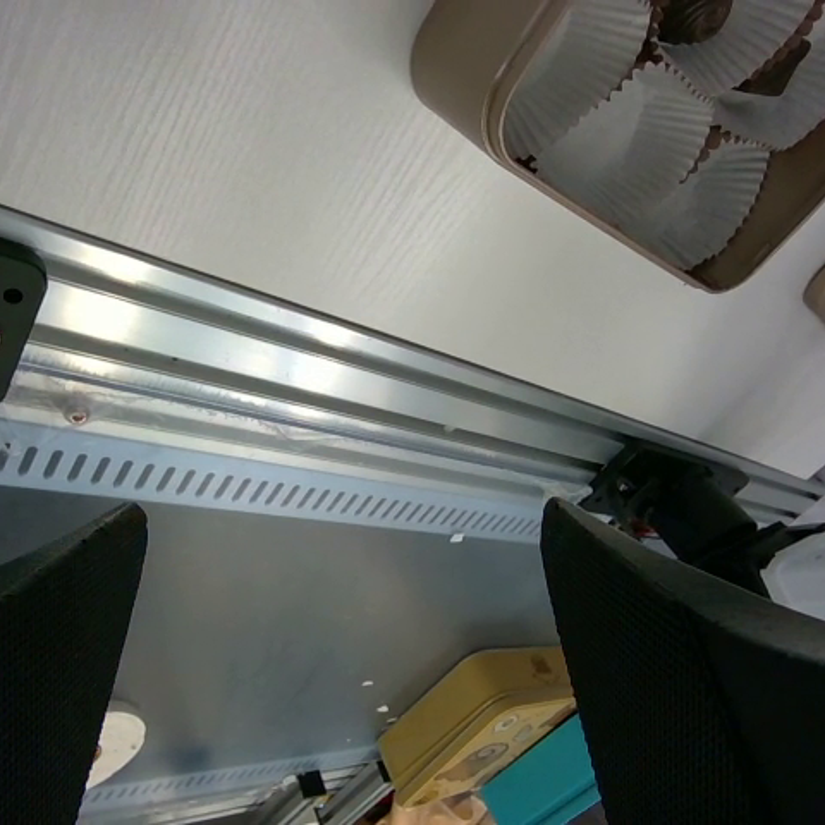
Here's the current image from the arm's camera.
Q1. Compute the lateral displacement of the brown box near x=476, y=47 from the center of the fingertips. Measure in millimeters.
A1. 44 mm right.

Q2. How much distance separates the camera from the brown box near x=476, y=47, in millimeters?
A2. 211 mm.

